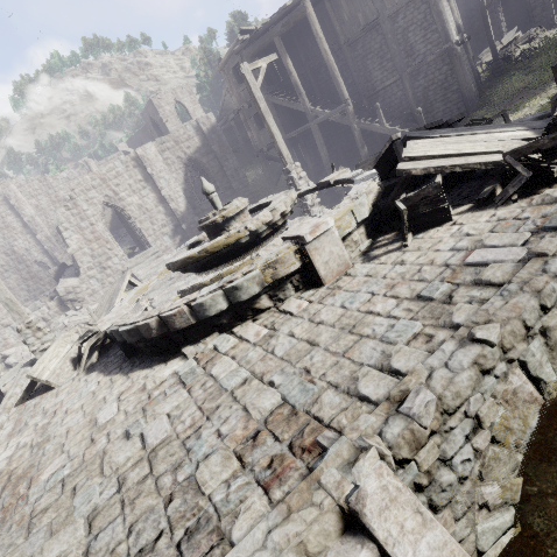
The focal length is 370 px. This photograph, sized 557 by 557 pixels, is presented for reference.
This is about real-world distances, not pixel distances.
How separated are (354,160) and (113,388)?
73.5 feet

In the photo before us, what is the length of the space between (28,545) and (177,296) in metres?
4.39

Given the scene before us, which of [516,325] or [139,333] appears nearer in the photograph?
[516,325]

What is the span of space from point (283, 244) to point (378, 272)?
1.46 meters

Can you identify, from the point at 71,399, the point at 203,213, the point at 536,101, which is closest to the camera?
the point at 71,399

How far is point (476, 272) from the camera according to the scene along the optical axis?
3.75 meters

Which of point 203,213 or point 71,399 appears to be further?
point 203,213

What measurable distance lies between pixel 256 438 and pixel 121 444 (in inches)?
77.5

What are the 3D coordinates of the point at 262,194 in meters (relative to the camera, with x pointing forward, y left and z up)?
(32.47, 1.35, 7.08)

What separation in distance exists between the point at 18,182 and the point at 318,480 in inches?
1875

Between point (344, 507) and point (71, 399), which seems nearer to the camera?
point (344, 507)

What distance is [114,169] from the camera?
25.5 m

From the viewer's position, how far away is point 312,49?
75.3 feet

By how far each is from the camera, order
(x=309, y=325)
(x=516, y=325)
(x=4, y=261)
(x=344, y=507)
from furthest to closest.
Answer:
(x=4, y=261)
(x=309, y=325)
(x=516, y=325)
(x=344, y=507)

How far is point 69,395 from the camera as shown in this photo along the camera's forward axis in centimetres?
665

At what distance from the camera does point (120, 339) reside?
21.1 ft

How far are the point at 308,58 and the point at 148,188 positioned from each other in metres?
13.2

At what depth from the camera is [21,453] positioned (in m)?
5.28

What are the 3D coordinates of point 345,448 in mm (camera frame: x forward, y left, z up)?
(2377, -441, -1123)

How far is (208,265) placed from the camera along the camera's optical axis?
6.90 metres

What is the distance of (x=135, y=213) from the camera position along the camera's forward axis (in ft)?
86.1

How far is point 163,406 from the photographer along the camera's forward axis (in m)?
4.36

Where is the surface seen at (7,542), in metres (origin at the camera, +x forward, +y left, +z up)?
(3.45, 2.64, -2.57)
